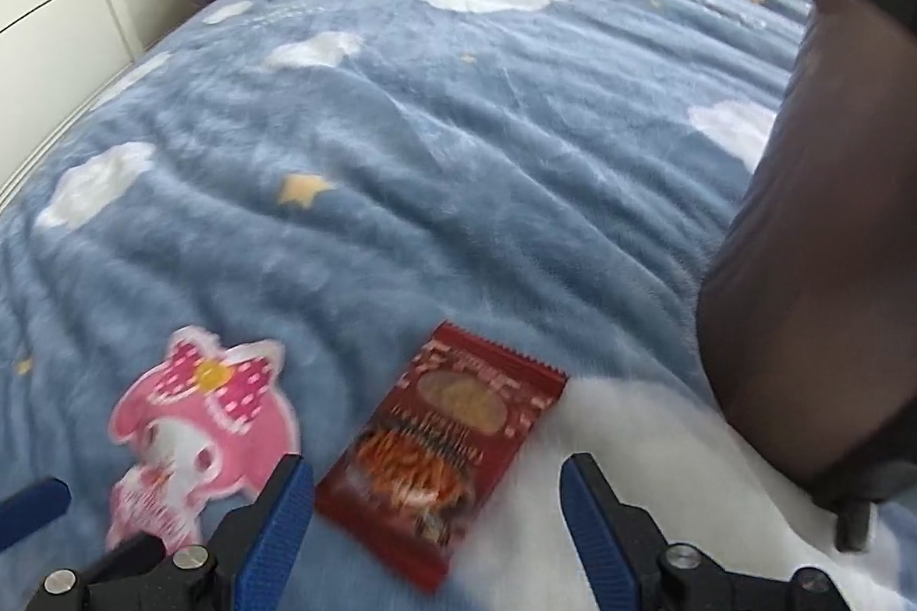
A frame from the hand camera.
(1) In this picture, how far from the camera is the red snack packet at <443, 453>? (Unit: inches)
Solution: 6.3 in
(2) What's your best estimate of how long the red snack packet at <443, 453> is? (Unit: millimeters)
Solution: 87 mm
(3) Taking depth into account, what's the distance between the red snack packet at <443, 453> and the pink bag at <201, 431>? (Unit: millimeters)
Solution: 99 mm
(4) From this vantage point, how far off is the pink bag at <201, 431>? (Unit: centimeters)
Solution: 17.7 cm
